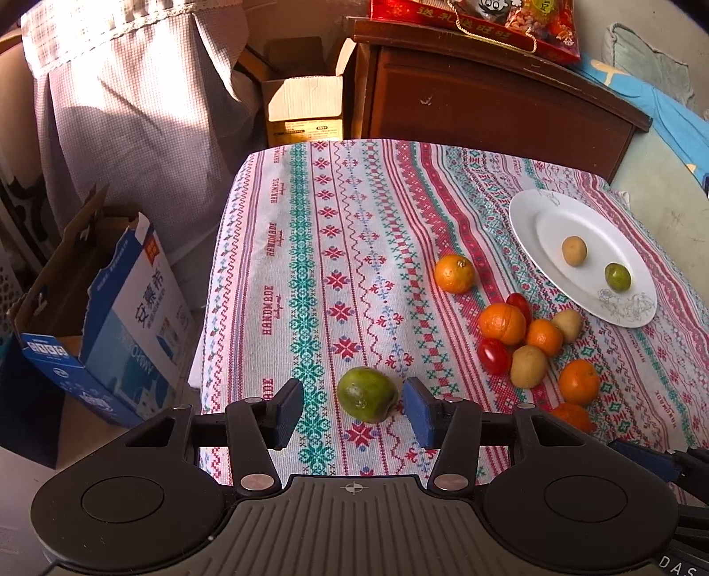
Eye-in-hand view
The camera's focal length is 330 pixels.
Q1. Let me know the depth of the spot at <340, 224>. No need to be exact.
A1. Roughly 28 cm

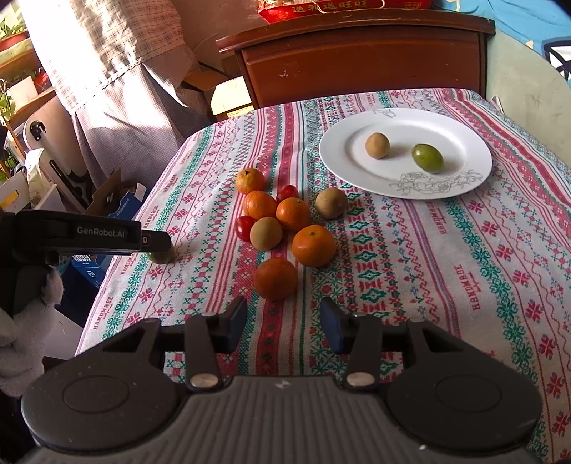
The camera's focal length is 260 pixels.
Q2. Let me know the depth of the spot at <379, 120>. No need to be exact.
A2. Roughly 32 cm

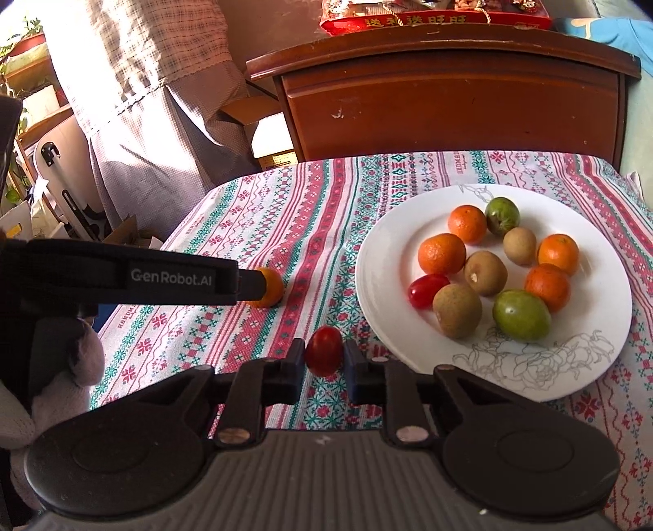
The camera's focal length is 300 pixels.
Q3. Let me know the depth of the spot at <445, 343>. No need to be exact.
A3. Roughly 15 cm

